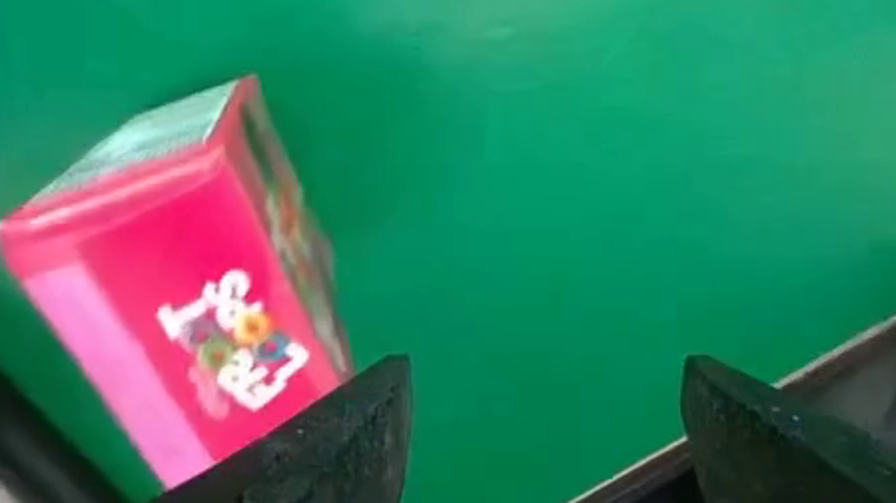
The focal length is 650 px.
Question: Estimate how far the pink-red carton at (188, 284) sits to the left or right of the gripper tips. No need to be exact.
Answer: left 3 inches

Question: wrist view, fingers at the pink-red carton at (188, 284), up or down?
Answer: up

